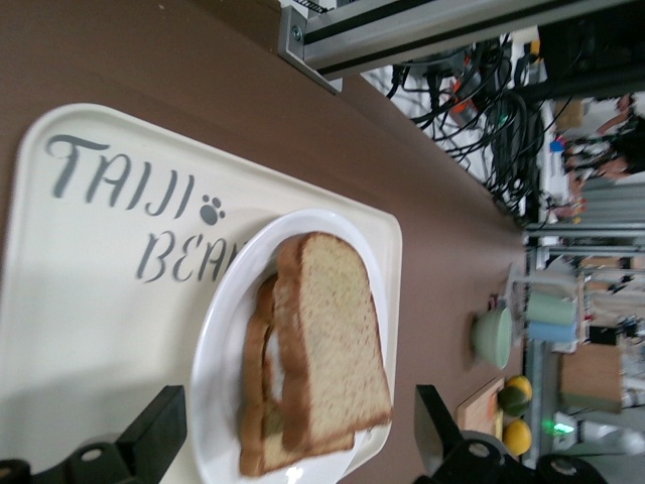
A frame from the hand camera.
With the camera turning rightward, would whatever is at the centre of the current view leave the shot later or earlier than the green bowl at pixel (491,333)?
earlier

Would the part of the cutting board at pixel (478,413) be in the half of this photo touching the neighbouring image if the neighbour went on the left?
no

